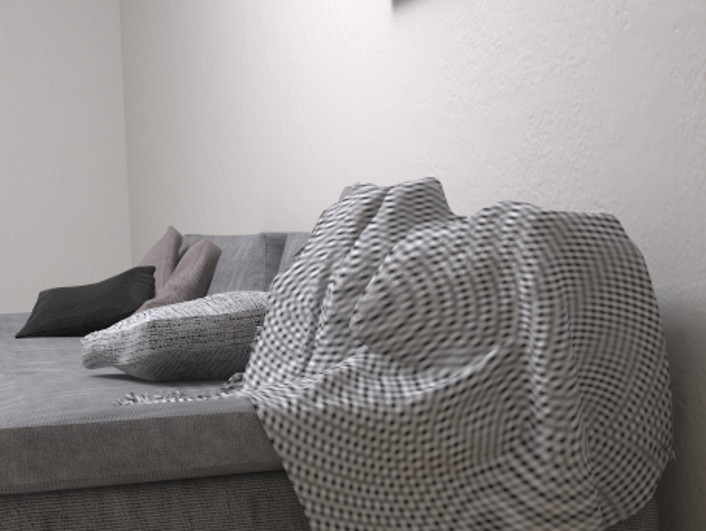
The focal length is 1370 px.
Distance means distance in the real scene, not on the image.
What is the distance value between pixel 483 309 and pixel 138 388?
80 centimetres

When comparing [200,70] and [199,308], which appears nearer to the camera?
[199,308]

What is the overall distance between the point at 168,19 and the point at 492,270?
15.5 ft

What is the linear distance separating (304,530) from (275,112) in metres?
2.84

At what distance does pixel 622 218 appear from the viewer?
245cm

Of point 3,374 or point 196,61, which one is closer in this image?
point 3,374

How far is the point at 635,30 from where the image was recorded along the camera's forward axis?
7.79 ft

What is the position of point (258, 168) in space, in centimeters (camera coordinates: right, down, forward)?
(-35, -35, 501)

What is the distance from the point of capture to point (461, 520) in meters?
2.04

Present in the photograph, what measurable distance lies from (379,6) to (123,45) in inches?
184

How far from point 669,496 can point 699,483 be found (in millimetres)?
100

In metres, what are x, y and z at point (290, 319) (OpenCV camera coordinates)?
(-0.11, 0.10, 2.47)

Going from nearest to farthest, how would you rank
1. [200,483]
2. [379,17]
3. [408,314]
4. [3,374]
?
[200,483], [408,314], [3,374], [379,17]

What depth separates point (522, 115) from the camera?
111 inches

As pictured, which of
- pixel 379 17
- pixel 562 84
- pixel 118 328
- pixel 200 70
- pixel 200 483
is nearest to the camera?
pixel 200 483

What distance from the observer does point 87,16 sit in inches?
318

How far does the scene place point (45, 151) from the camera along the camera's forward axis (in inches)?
315

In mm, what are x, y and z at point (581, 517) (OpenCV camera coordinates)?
(328, 364, 2019)

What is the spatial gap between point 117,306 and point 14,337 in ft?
1.13

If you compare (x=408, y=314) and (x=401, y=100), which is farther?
(x=401, y=100)

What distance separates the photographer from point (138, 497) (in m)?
1.97

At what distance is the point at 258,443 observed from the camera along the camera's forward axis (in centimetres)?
198

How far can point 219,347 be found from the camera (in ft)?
9.04
